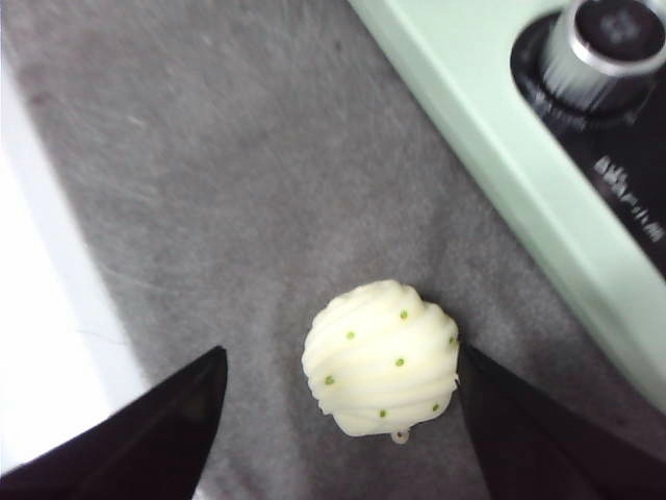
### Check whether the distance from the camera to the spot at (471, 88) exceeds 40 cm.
no

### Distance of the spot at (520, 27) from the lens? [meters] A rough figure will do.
0.16 m, roughly.

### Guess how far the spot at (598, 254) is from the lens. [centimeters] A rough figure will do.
14 cm or so.

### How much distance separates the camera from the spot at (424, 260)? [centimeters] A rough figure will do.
20 cm, roughly.

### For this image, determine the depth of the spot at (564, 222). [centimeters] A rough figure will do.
Approximately 14 cm.

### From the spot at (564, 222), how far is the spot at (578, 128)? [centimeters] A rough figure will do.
Best guess: 3 cm.

